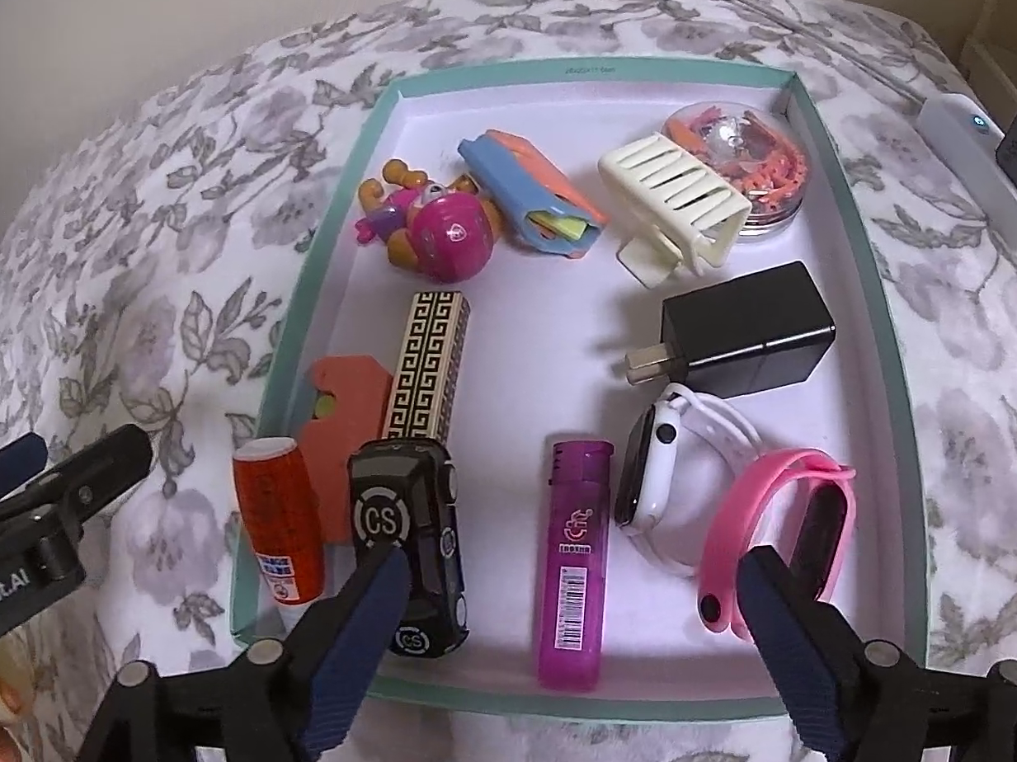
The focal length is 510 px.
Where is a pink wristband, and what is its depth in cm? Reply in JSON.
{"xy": [735, 520], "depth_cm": 13.1}
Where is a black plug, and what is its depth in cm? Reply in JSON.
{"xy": [758, 331], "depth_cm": 14.7}
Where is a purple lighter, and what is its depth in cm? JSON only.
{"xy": [570, 617], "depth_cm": 15.0}
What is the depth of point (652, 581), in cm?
16.2
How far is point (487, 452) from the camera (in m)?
0.183
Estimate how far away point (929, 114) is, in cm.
22.2
